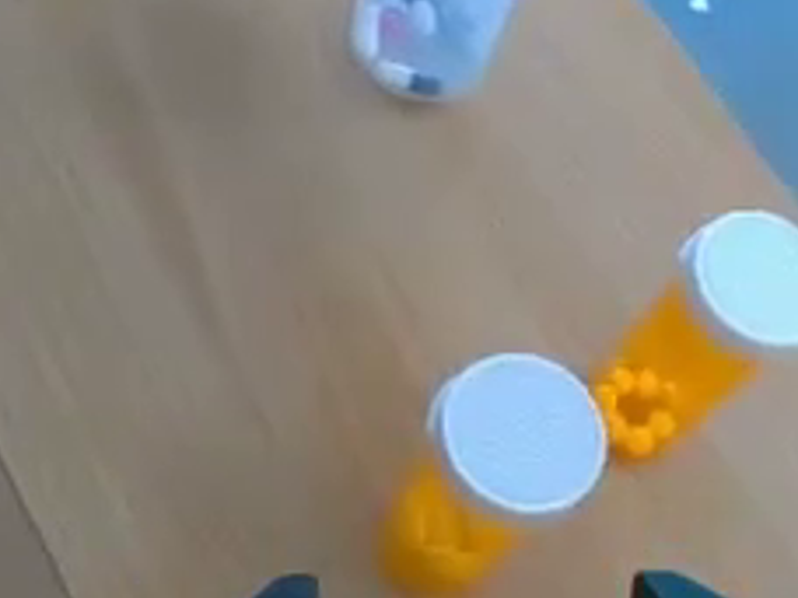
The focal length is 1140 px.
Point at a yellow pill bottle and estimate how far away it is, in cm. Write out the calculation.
Position in the image: (509, 470)
Opposite edges: (431, 411), (524, 533)
Size in the image = sqrt((524 - 431)**2 + (533 - 411)**2) = 153 px
Physical size ~ 2.3 cm
Depth = focal length * physical size / size in the image = 1140 * 2.3 / 153 = 17.1 cm
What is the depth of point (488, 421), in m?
0.17
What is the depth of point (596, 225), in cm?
27.0
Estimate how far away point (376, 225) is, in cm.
25.6
